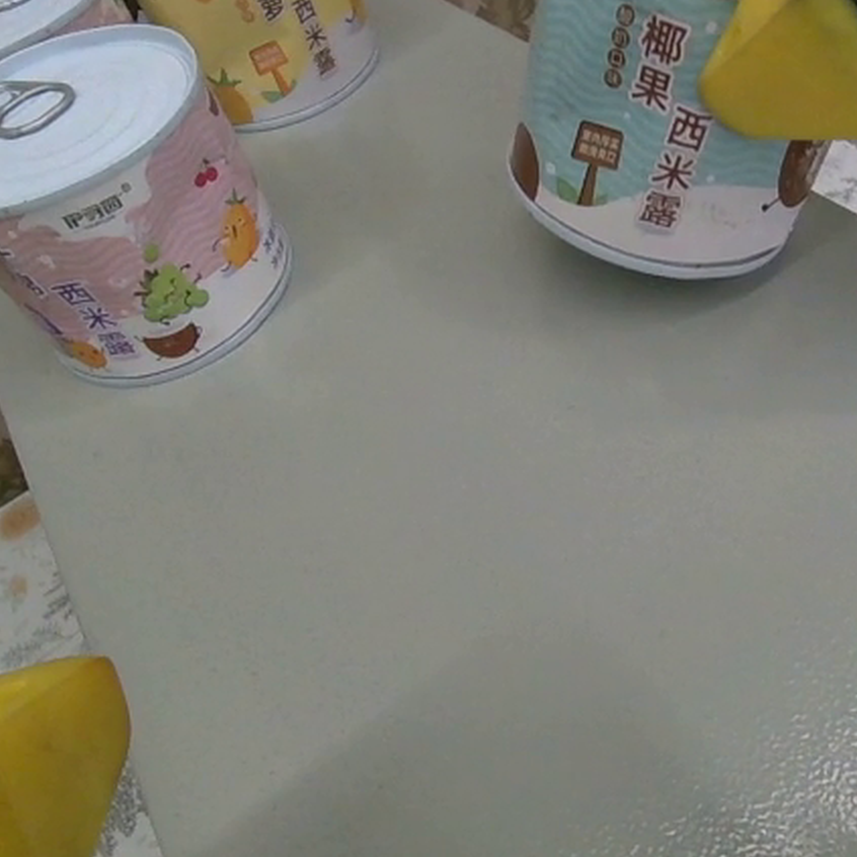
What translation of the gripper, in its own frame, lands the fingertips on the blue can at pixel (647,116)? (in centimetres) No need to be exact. right by 3 centimetres; up by 5 centimetres; forward by 10 centimetres
